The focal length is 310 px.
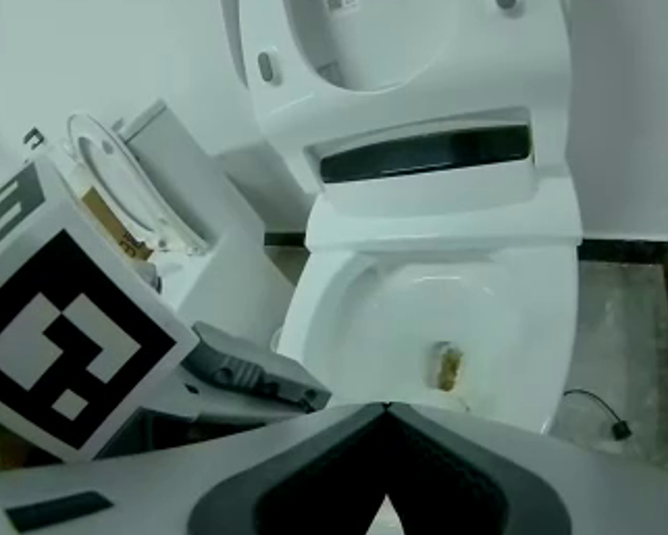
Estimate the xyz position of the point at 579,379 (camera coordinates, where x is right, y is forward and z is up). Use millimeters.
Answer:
(511, 528, -249)

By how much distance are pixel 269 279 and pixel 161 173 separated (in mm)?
415

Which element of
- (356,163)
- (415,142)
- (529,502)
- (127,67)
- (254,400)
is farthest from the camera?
(127,67)

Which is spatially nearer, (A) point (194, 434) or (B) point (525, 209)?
(A) point (194, 434)

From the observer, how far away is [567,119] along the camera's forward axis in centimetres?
25.9

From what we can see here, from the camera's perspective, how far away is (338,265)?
50.3 cm

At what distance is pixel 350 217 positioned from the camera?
0.488m

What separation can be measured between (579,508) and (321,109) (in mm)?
423

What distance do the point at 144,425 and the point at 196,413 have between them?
0.100 feet

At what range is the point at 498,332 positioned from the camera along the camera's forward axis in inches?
17.71

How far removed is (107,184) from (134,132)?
1.039 ft

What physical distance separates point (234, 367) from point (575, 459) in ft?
0.514

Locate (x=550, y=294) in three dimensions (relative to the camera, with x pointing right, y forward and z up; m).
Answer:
(0.250, 0.313, -0.034)

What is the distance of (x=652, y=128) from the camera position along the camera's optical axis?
1.130 ft

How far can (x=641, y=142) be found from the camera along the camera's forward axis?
0.373 metres

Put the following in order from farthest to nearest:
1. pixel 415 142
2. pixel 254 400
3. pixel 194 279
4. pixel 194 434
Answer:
pixel 194 279, pixel 415 142, pixel 254 400, pixel 194 434

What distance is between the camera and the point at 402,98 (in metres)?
0.325

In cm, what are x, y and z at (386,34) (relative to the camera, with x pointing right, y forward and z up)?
(5.9, 35.0, 30.7)

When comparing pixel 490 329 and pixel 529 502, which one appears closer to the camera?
pixel 529 502

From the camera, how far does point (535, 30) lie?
21.1 centimetres

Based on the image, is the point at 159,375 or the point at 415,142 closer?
the point at 159,375

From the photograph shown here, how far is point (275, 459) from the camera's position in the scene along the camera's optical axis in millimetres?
74

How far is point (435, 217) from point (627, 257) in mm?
602
